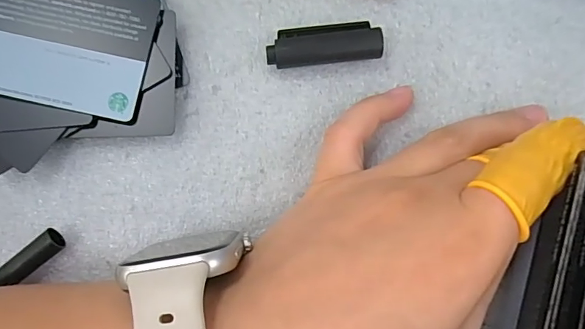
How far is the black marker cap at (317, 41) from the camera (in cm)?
18.4
